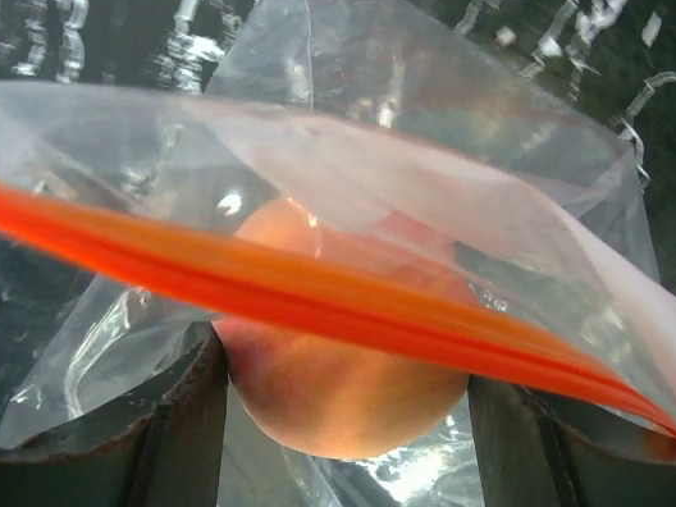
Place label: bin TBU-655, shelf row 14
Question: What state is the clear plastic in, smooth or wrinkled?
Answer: The clear plastic is wrinkled and creased.

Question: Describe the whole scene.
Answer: A round, peach-like object sits between two dark gripper fingers, with a clear plastic bag around it. A bright orange strip along the bag crosses in front of the object. The background is a dark, shiny surface with light reflections.

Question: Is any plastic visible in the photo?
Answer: Yes, clear plastic.

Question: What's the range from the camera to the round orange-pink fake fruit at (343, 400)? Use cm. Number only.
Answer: 12.1

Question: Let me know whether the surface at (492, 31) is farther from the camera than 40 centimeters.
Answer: Nope.

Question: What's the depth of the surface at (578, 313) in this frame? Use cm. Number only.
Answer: 24.3

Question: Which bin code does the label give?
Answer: TBU-655

